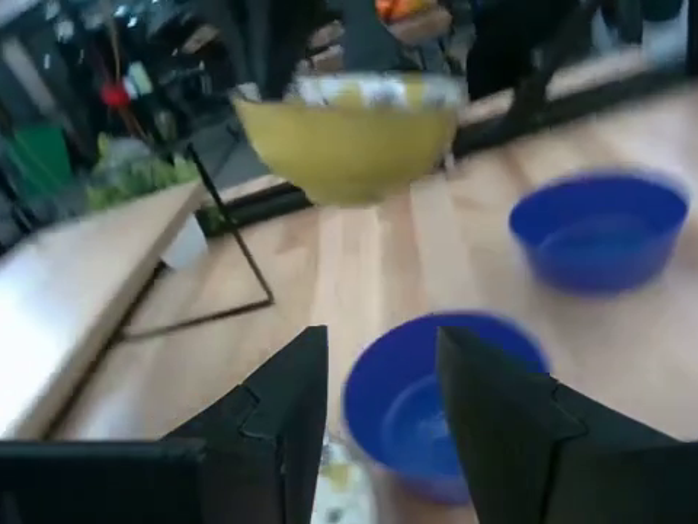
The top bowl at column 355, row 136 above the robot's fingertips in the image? Yes.
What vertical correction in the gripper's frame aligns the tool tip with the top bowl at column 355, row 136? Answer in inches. 1.6 inches up.
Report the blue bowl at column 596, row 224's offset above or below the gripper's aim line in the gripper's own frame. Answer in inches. 1.9 inches down.
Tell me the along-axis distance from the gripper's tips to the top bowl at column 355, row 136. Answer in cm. 10.3 centimetres.
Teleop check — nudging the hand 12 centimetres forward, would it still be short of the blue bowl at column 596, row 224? Yes.
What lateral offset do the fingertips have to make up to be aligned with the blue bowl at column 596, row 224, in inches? 8.0 inches to the right.
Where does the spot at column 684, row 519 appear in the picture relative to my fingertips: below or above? Below.
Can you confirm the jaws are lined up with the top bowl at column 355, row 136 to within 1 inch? No.
